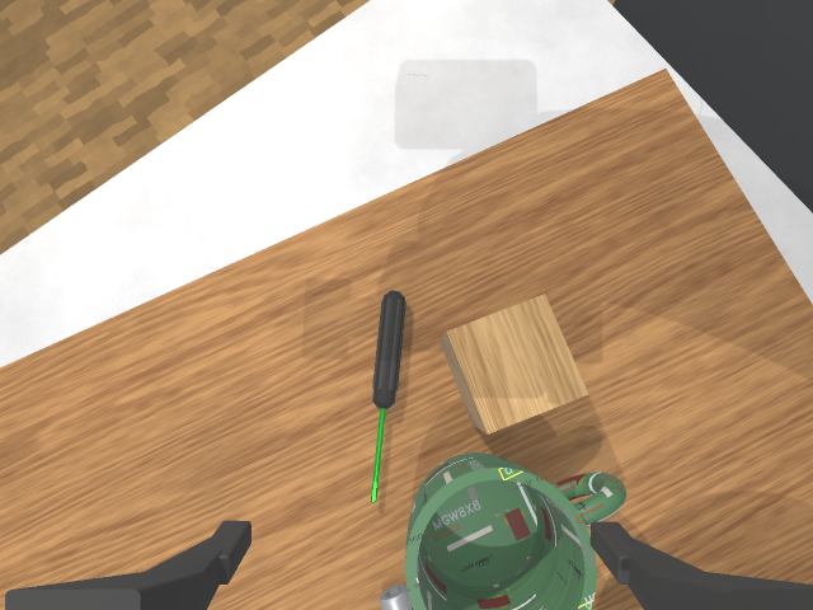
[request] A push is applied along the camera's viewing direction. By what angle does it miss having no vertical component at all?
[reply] 81°
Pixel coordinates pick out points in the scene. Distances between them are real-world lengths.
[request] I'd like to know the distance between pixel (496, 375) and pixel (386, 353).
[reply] 63 mm
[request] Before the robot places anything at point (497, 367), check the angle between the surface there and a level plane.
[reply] 0°
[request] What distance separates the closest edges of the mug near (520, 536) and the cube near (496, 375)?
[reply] 12 mm
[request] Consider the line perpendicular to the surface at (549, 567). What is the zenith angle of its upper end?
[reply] 87°
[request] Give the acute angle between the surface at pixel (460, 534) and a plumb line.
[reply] 90°
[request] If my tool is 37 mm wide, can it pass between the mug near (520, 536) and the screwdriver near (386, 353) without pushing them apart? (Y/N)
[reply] N
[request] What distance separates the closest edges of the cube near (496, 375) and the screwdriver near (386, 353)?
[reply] 20 mm
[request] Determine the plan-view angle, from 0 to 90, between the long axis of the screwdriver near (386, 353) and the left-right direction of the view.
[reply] 85°
